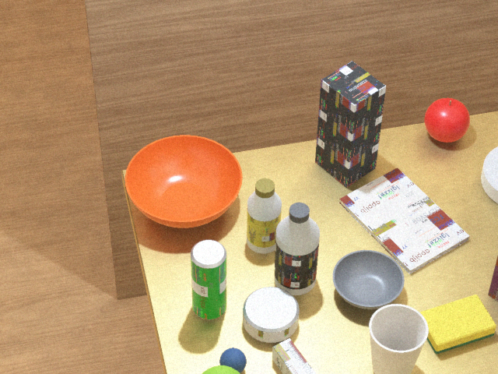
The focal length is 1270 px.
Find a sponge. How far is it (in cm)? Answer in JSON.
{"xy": [457, 324], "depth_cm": 189.9}
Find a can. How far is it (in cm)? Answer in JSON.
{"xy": [271, 315], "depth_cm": 189.5}
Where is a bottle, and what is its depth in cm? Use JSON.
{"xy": [263, 216], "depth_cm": 195.3}
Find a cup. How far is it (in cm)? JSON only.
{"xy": [396, 336], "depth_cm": 187.2}
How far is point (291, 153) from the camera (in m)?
2.167
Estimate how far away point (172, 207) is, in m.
2.076
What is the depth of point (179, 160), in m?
2.121
